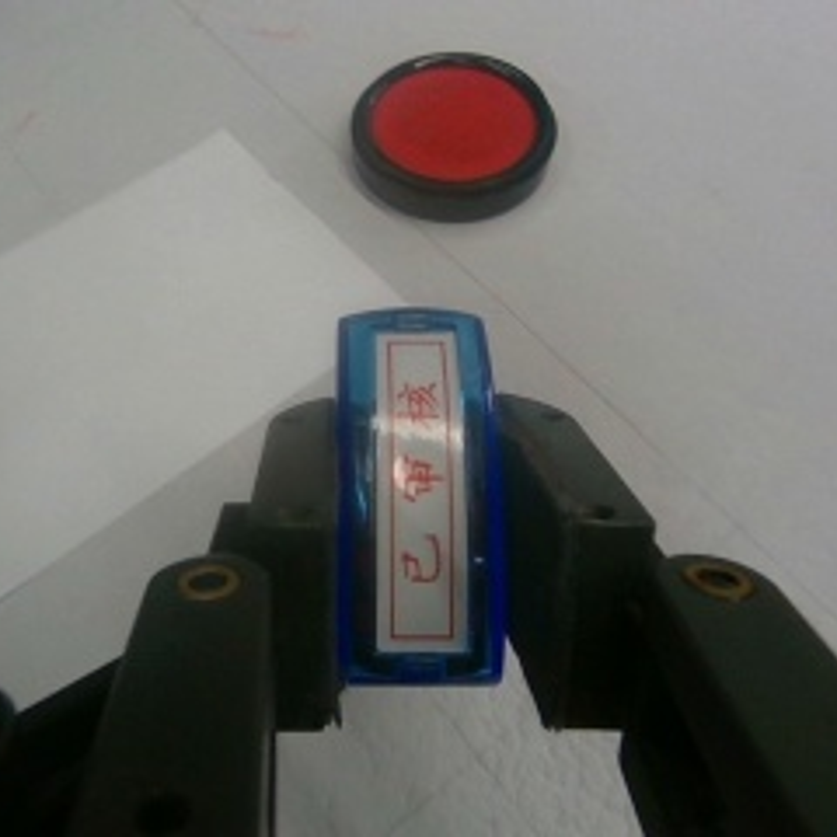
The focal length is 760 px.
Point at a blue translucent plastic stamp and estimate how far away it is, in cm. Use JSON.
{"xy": [416, 420], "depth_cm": 9.2}
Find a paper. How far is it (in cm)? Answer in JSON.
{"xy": [57, 381], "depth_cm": 22.8}
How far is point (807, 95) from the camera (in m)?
0.27
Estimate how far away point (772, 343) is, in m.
0.23
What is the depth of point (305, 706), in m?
0.08
